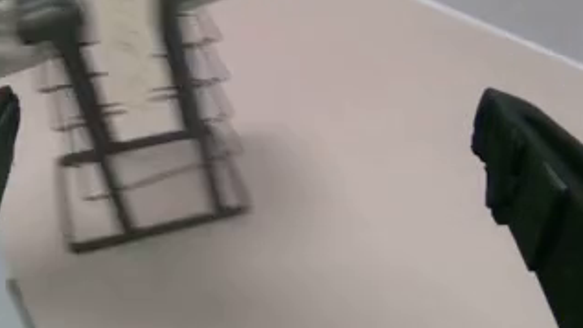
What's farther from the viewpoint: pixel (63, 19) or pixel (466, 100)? Pixel (466, 100)
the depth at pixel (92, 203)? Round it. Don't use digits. Forty-five centimetres
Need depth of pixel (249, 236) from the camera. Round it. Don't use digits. Forty-three centimetres
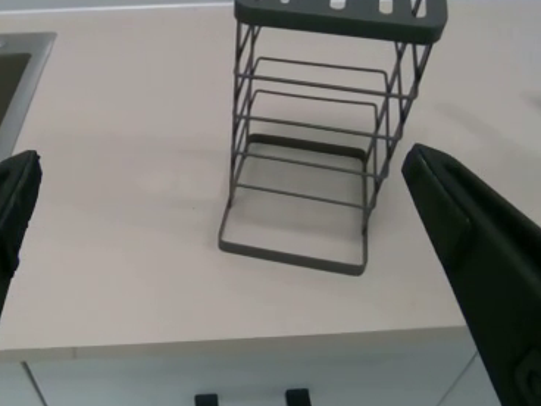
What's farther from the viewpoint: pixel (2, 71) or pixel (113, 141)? Pixel (2, 71)
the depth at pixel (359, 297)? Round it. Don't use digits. Thirty-six centimetres
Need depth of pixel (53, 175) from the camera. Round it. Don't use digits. Forty-one centimetres
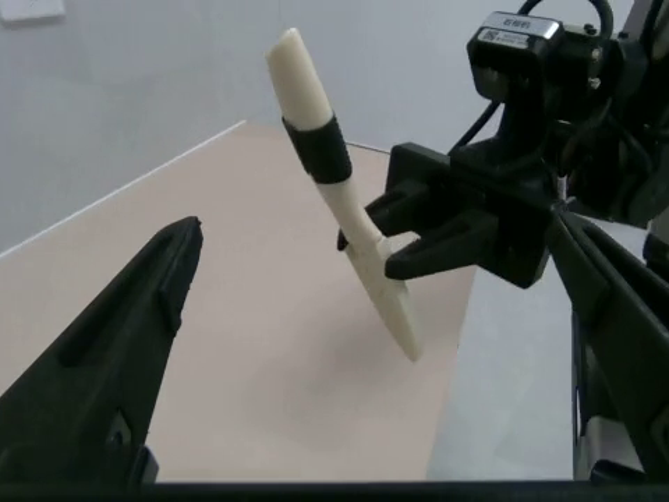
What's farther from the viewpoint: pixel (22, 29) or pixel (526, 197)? Pixel (22, 29)
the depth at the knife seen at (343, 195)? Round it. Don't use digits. Twenty-one centimetres
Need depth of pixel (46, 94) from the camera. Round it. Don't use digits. Sixty-three centimetres
